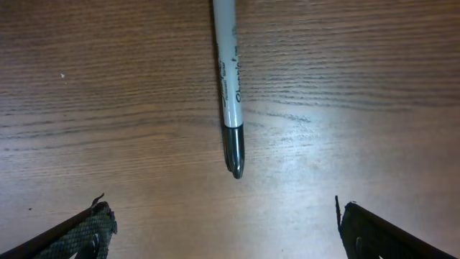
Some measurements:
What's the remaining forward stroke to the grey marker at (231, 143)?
73 mm
